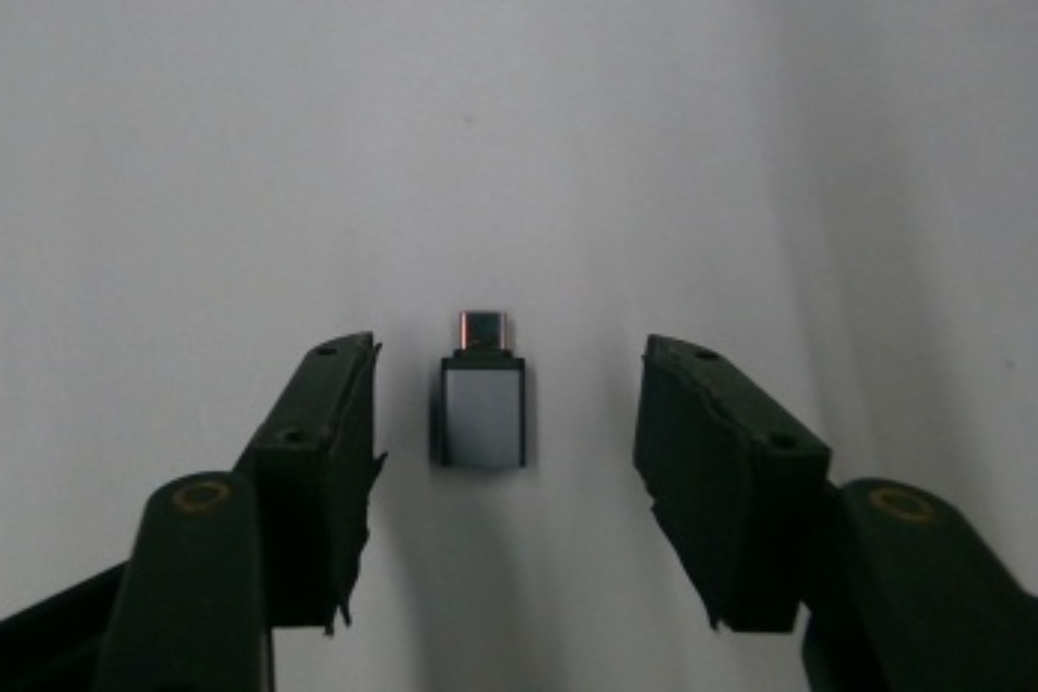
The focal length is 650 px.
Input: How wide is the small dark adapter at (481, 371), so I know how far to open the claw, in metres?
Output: 0.014 metres
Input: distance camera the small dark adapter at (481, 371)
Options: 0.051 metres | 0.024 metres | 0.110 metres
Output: 0.110 metres
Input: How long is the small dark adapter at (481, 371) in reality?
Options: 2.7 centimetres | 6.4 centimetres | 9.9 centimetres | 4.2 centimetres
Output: 2.7 centimetres
